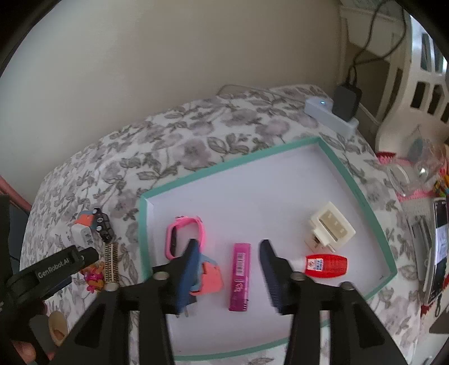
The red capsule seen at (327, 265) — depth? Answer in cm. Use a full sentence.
The estimated depth of the red capsule seen at (327, 265) from the camera is 15.3 centimetres.

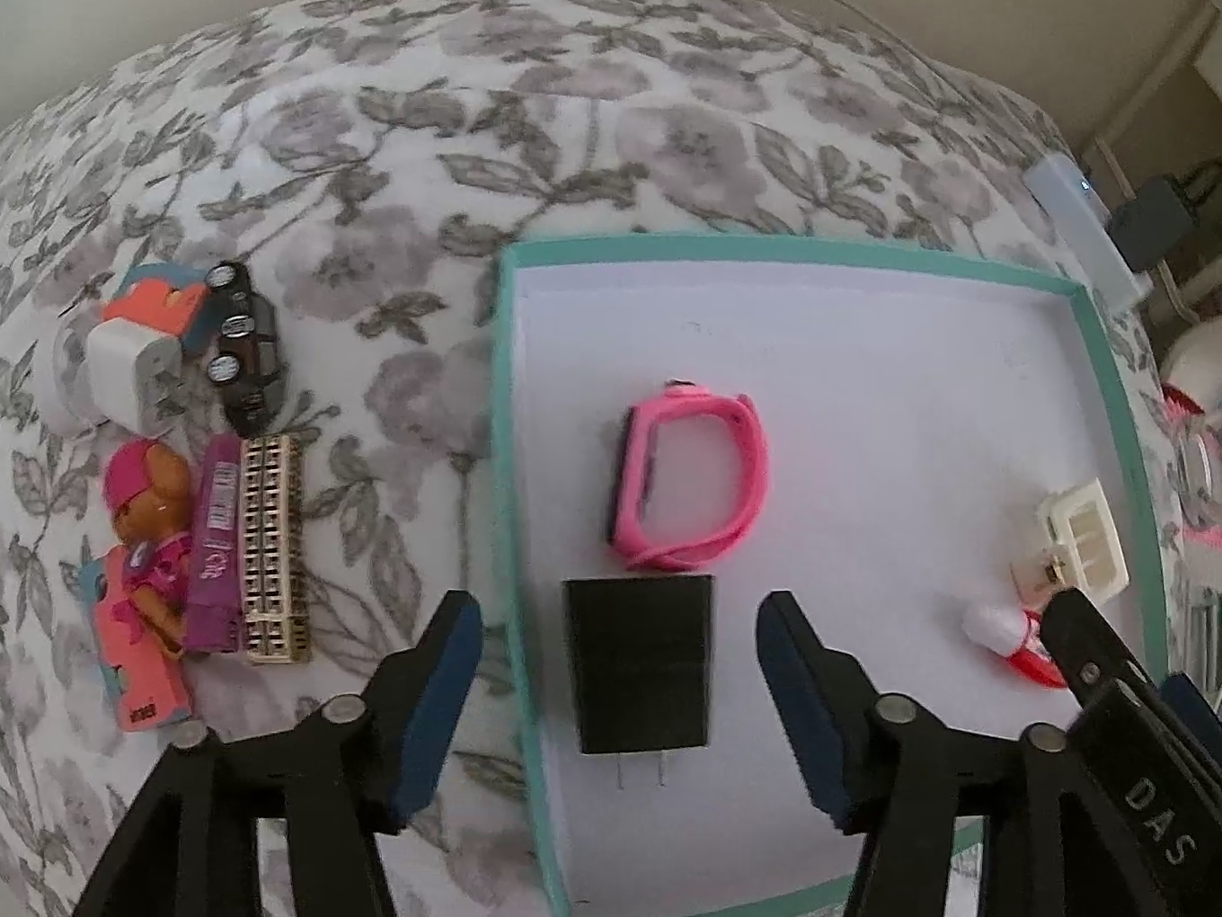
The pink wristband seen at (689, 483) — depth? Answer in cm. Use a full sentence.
The estimated depth of the pink wristband seen at (689, 483) from the camera is 18.7 centimetres.

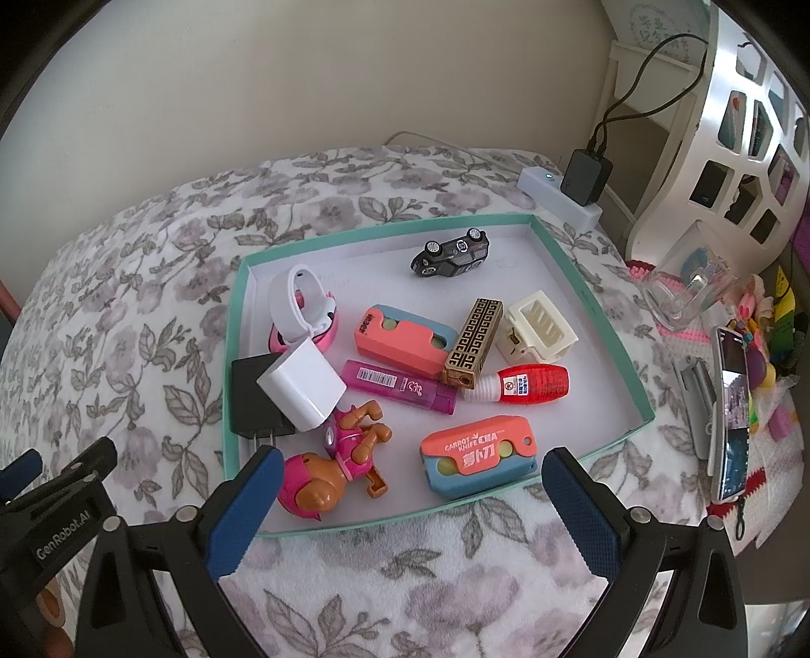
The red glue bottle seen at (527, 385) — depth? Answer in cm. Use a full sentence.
The estimated depth of the red glue bottle seen at (527, 385) from the camera is 19.7 centimetres.

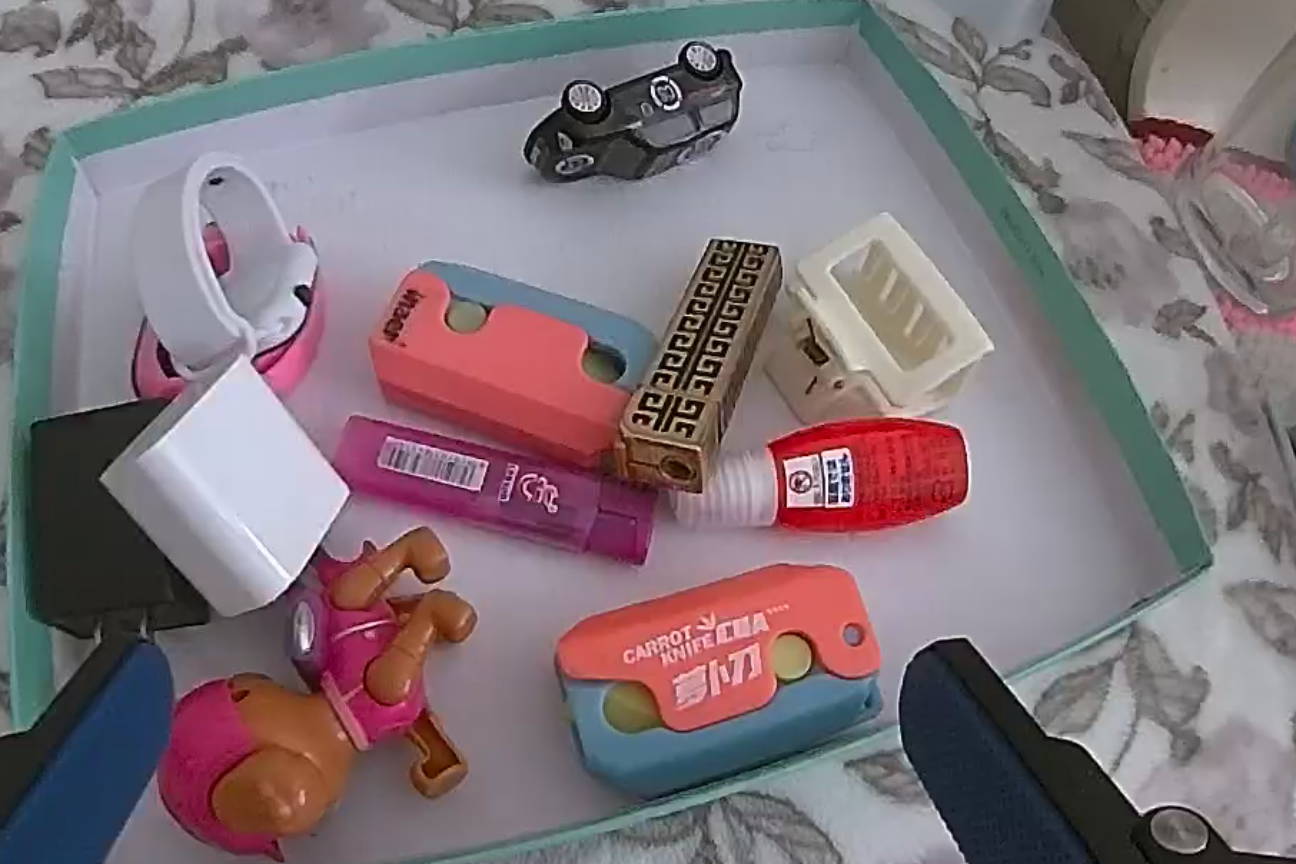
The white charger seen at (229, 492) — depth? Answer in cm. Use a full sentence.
The estimated depth of the white charger seen at (229, 492) from the camera is 17.4 centimetres.

